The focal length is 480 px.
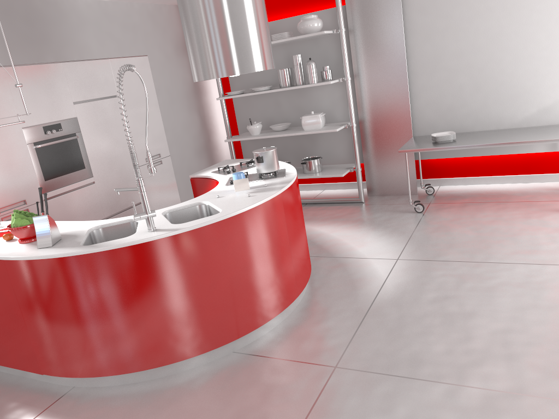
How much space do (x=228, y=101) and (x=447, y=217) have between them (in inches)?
137

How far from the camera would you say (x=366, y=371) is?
8.68 ft

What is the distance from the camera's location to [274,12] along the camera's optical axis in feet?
19.9

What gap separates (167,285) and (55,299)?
2.09ft

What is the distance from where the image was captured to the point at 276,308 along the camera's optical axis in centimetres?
320

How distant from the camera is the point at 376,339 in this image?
2.92 m

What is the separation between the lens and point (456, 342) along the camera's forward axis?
2760mm

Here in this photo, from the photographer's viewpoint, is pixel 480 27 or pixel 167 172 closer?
pixel 480 27

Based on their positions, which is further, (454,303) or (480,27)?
(480,27)

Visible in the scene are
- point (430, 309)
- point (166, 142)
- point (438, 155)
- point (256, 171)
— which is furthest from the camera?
point (166, 142)

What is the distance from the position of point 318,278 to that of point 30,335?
81.3 inches

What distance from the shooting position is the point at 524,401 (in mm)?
2245

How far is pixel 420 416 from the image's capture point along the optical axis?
2256 mm

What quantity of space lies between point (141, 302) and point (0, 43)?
108 inches

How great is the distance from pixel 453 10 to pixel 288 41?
1742 mm

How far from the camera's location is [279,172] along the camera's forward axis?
3749 mm

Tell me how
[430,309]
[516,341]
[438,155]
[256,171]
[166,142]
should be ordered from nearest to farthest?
[516,341] → [430,309] → [256,171] → [438,155] → [166,142]

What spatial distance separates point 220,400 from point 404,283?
1.64 meters

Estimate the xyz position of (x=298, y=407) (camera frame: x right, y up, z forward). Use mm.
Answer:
(98, -1003, 2453)

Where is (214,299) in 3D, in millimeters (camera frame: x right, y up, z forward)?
(-384, -536, 2874)

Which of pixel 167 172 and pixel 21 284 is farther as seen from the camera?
pixel 167 172

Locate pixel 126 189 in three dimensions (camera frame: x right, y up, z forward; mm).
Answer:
(-871, 116, 2752)

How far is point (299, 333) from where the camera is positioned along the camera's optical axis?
313 cm
